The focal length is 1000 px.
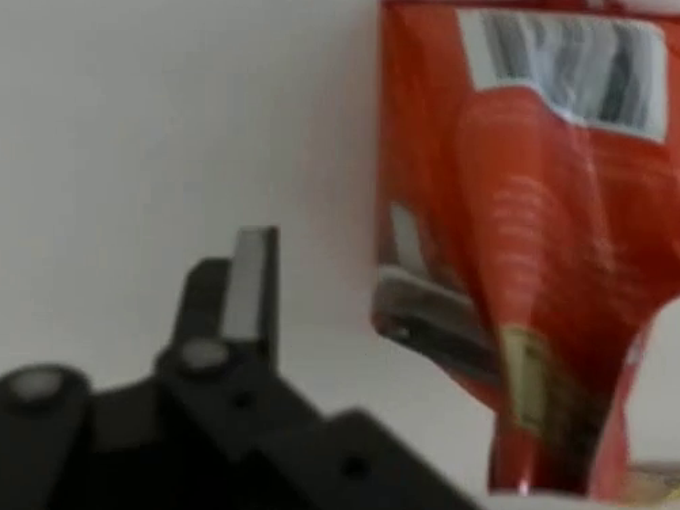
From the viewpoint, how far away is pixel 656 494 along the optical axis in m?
0.29

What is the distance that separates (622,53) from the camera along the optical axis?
17.0cm

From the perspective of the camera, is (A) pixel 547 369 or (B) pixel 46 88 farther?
(B) pixel 46 88

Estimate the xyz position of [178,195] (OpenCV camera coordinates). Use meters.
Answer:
(-0.036, -0.013, 0.222)

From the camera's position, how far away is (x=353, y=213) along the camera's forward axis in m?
0.23

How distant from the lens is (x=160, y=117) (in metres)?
0.21

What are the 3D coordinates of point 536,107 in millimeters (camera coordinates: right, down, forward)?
(33, -25, 168)

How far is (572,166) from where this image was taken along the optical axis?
6.61 inches

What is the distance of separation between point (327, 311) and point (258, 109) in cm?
6.5

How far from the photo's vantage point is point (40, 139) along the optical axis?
0.685 ft

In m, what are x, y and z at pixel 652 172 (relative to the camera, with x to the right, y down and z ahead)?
(0.053, -0.014, 0.169)

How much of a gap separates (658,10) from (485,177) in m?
0.05

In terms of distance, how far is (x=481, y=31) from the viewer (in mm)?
173

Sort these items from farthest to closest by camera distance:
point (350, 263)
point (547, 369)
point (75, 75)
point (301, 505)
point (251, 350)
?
1. point (350, 263)
2. point (75, 75)
3. point (547, 369)
4. point (251, 350)
5. point (301, 505)

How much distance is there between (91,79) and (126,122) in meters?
0.01

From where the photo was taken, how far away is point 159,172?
21.7 centimetres

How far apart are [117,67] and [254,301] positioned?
8.1 centimetres

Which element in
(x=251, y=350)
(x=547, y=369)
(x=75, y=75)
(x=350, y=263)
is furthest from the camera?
(x=350, y=263)

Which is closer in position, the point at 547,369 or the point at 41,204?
the point at 547,369

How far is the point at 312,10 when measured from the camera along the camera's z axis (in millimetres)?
187

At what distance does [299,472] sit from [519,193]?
0.09 m

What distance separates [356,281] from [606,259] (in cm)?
8.5
